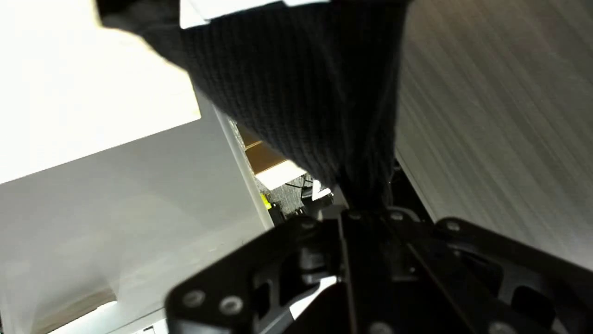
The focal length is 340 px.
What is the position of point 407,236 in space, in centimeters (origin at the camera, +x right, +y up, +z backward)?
(3.6, -2.3, -11.2)

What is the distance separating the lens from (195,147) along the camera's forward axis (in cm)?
155.4

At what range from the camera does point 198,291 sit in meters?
0.09

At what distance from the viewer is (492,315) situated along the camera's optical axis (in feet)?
0.24

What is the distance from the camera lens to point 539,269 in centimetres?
9.8

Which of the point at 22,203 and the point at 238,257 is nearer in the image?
the point at 238,257

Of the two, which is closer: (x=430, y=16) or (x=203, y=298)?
(x=203, y=298)

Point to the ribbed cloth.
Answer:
(296, 83)

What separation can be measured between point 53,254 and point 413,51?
1630mm

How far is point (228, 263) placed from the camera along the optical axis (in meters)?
0.10

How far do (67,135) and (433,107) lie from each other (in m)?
0.72

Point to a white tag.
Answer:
(231, 9)

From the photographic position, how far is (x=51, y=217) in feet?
4.72

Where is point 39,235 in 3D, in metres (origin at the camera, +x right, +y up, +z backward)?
(-1.076, -0.284, -1.419)

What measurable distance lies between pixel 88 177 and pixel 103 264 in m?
0.38

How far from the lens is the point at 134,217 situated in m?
1.50

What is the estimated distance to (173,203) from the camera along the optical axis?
60.48 inches

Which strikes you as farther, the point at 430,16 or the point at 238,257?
the point at 430,16

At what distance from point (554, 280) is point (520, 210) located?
0.29m
